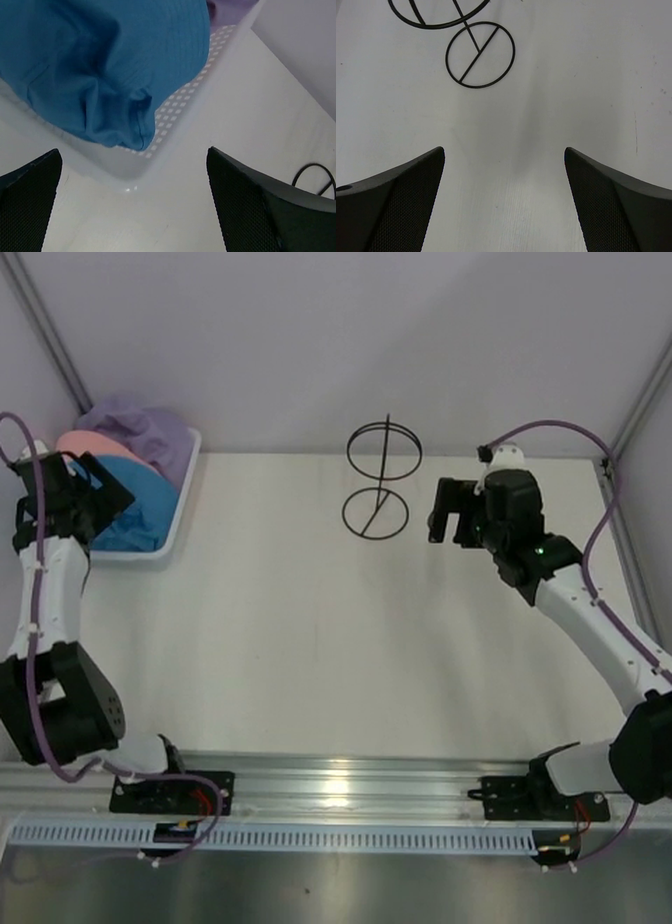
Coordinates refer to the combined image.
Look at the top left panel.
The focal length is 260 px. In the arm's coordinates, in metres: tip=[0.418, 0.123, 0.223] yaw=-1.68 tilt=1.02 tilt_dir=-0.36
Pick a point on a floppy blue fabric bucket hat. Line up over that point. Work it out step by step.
Floppy blue fabric bucket hat: pixel (87, 48)
Where the gripper would land: (87, 151)
Offset right in the image ~ -0.016 m
Offset up in the image ~ 0.081 m
Image right, in the arm's axes = (cos(yaw), sin(yaw)) = (cos(-1.68), sin(-1.68)) = (-0.109, -0.994)
Image up, in the arm's axes = (-sin(yaw), cos(yaw)) = (0.994, -0.109)
Move = offset right * image right + offset up * image up = -0.016 * (-0.109, -0.994) + 0.081 * (0.994, -0.109) = (0.082, 0.007) m
Target = tip + move = (0.418, 0.123) + (0.082, 0.007) = (0.500, 0.130) m
Distance to move = sqrt(0.082**2 + 0.007**2) = 0.082 m
Lined up to begin with (within 0.02 m)? 0.082 >= 0.02, so no
